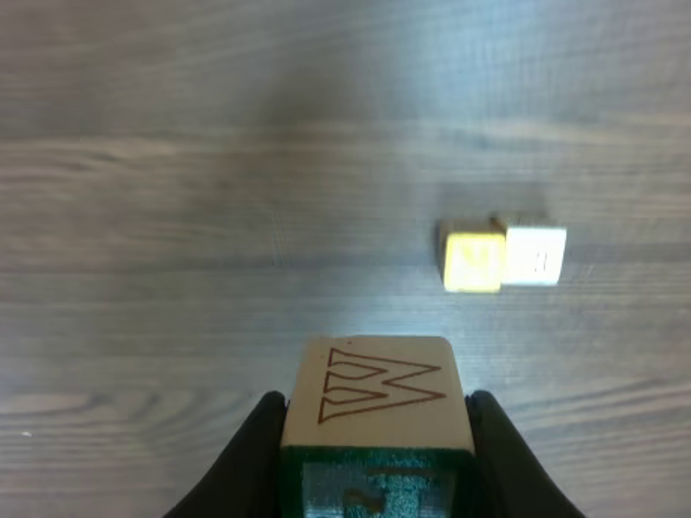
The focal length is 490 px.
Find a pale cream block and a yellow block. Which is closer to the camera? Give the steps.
Pale cream block: at (376, 397), depth ≈ 8.4 cm
Yellow block: at (476, 248), depth ≈ 24.5 cm
Comparison: 8.4 < 24.5
Closer to the camera: pale cream block
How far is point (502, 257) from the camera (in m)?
0.246
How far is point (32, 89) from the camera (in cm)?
25.1
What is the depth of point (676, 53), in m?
0.242
